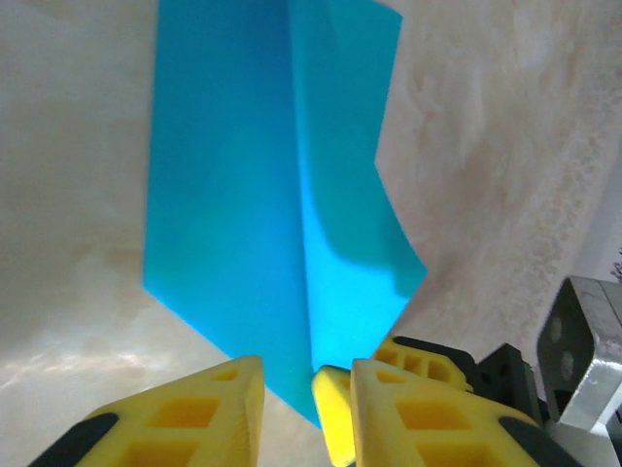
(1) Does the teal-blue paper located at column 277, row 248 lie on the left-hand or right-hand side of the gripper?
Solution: Pretty sure it's left.
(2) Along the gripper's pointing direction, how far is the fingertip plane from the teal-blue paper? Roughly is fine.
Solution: I'd say 0.06 m.
